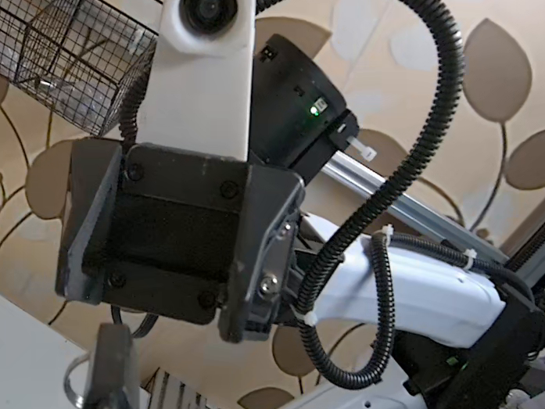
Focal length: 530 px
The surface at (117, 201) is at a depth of 22 cm.
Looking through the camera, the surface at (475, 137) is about 76 cm away.
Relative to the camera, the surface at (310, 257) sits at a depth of 37 cm.
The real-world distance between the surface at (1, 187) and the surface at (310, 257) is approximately 58 cm.
